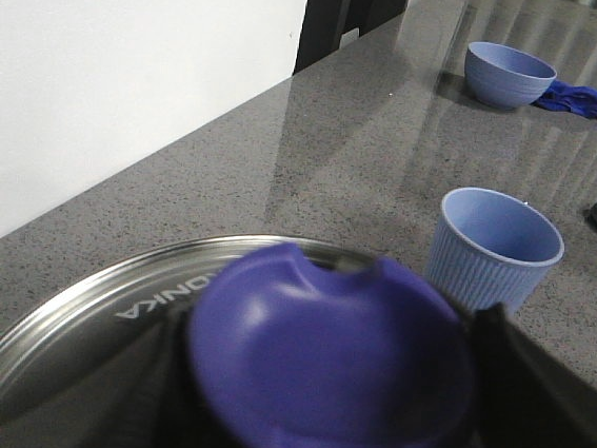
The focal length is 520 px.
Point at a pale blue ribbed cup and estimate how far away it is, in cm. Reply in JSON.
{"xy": [492, 270], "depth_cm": 33.1}
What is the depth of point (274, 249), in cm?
12.0
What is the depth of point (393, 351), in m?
0.112
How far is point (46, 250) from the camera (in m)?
0.358
